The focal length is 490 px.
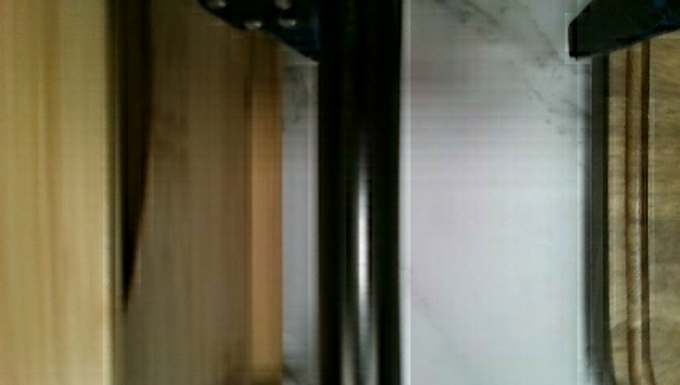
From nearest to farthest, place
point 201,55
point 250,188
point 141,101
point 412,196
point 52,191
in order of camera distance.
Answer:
1. point 52,191
2. point 141,101
3. point 201,55
4. point 250,188
5. point 412,196

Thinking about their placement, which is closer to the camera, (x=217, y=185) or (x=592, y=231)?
(x=217, y=185)

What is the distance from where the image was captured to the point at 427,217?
8.19 inches

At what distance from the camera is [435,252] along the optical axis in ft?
0.68

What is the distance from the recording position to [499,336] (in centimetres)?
20.5

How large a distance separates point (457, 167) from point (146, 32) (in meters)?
0.14

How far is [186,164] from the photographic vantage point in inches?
5.16

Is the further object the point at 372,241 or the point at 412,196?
the point at 412,196

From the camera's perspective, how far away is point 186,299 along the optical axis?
0.423 feet

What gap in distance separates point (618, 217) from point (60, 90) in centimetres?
18.2

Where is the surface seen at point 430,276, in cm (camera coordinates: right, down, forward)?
(3.5, 3.8, 20.9)

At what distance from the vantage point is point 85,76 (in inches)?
3.30

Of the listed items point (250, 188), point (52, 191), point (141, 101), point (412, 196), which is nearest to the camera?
point (52, 191)

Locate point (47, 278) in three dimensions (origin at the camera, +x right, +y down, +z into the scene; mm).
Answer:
(-52, 16, 86)

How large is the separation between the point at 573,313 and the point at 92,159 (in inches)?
7.36

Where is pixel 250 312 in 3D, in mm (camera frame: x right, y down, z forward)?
(-36, 47, 186)

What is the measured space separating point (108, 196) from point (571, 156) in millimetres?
174

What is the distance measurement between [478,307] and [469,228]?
0.108 ft

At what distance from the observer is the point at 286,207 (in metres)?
0.21

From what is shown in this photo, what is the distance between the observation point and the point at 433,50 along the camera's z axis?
0.21m

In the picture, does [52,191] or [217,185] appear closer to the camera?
[52,191]

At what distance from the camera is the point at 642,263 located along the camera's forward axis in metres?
0.18

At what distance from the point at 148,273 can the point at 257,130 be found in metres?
0.09
